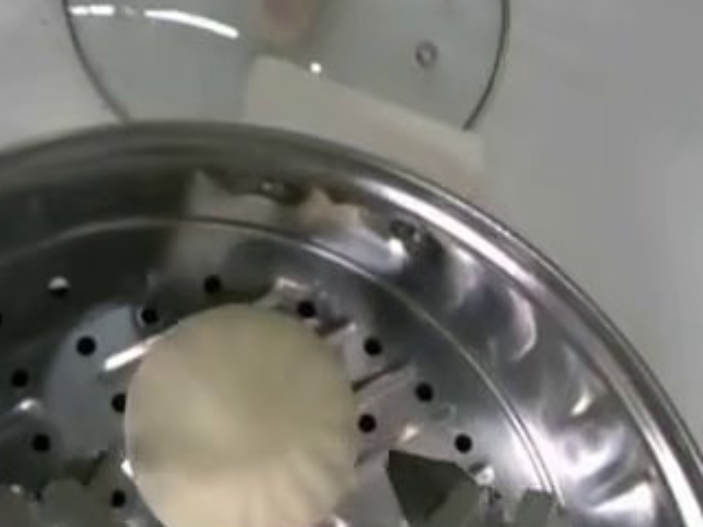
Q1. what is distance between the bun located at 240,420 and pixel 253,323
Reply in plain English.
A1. The actual distance between the bun located at 240,420 and pixel 253,323 is close to 3 cm.

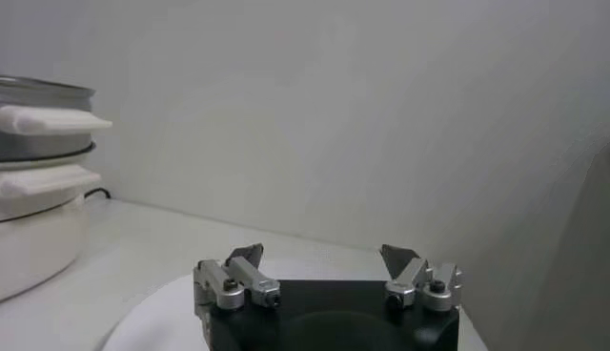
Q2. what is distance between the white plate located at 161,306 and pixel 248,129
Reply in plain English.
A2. The actual distance between the white plate located at 161,306 and pixel 248,129 is close to 35 cm.

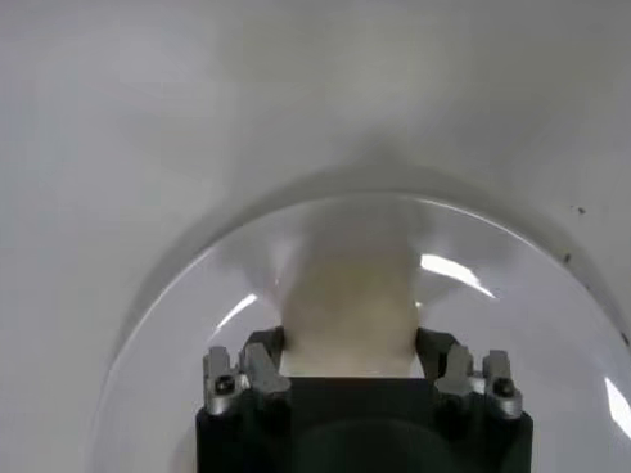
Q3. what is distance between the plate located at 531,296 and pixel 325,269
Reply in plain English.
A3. The actual distance between the plate located at 531,296 and pixel 325,269 is close to 12 cm.

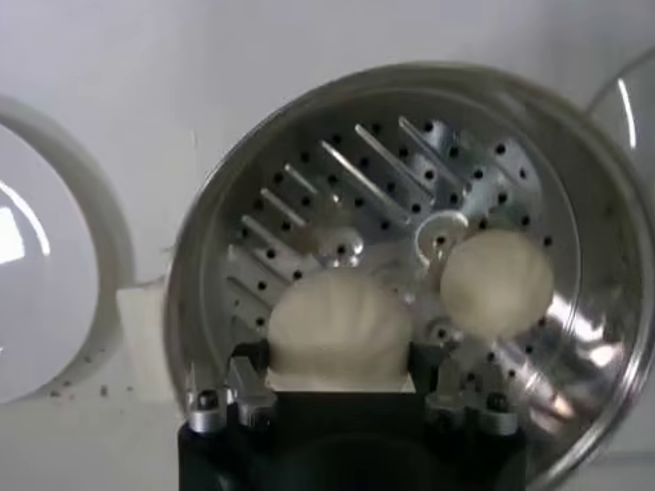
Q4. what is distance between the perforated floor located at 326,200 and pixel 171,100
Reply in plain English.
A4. The actual distance between the perforated floor located at 326,200 and pixel 171,100 is close to 22 cm.

